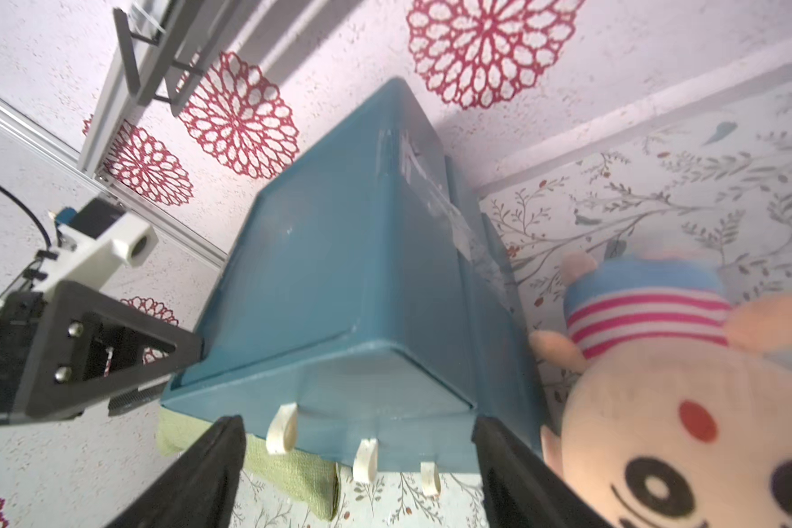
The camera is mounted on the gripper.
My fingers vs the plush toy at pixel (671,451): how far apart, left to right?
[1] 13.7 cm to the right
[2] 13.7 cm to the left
1
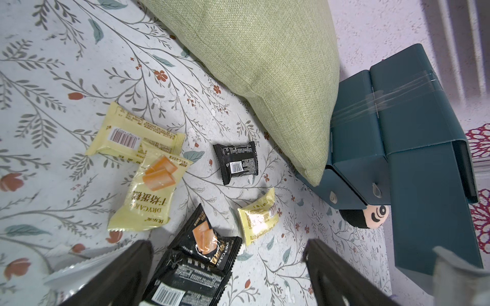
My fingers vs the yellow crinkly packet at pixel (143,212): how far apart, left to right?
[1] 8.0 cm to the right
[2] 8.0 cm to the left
2
